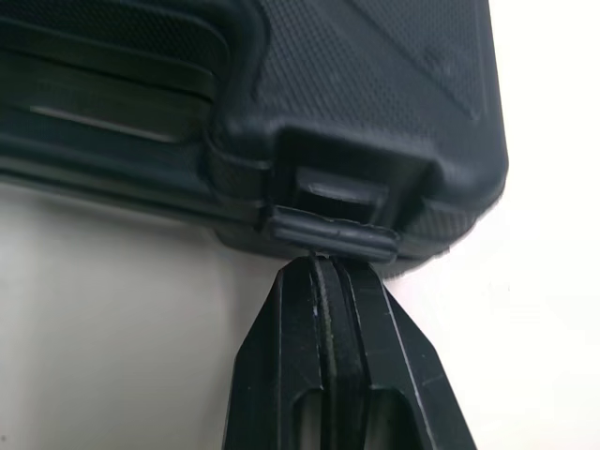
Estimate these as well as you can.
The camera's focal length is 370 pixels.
* **the hanging latch width (real):** 0.022 meters
* **camera depth of the hanging latch:** 0.074 meters
